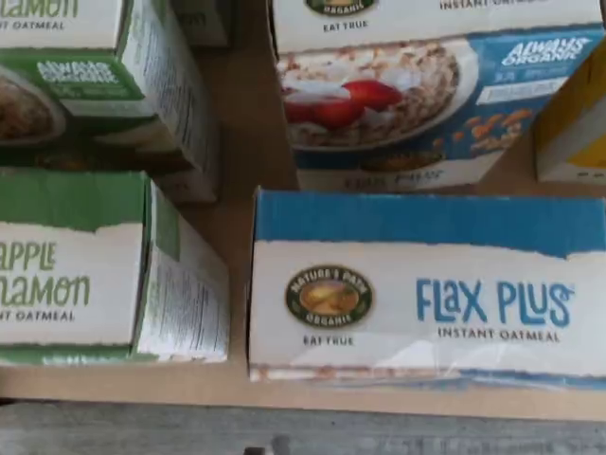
### Give me the depth of the surface at 332,206. Tell me briefly.
Measured from the camera, the surface at 332,206 is 19.9 cm away.

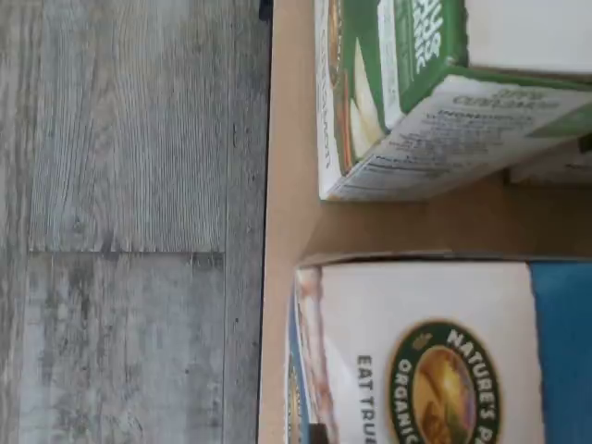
### Give me the depth of the surface at 553,178. Tell me briefly.
Measured from the camera, the surface at 553,178 is 30.1 cm away.

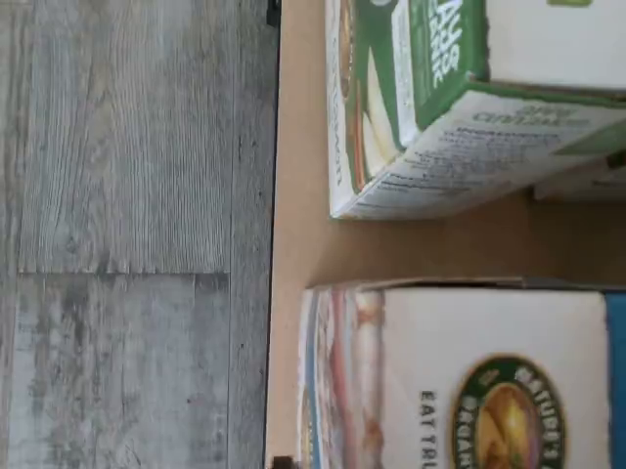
### Give me the depth of the surface at 366,181. Tell me briefly.
Measured from the camera, the surface at 366,181 is 21.4 cm away.

